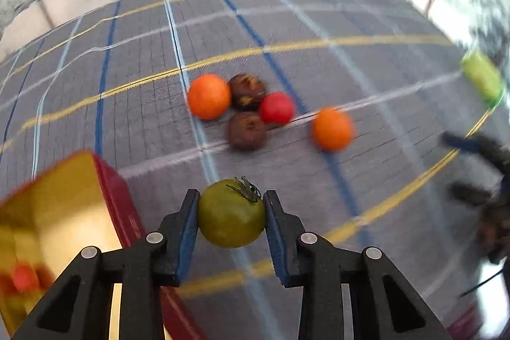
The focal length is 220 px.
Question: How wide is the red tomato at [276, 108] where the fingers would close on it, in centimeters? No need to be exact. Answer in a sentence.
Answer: The real width of the red tomato at [276, 108] is roughly 3 cm.

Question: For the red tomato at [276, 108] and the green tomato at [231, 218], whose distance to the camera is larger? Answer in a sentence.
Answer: Comparing how far the red tomato at [276, 108] and the green tomato at [231, 218] are from the camera, the farther is the red tomato.

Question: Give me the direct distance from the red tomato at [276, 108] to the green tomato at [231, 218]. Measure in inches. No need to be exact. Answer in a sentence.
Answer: Going straight from the red tomato at [276, 108] to the green tomato at [231, 218] covers 4 in.

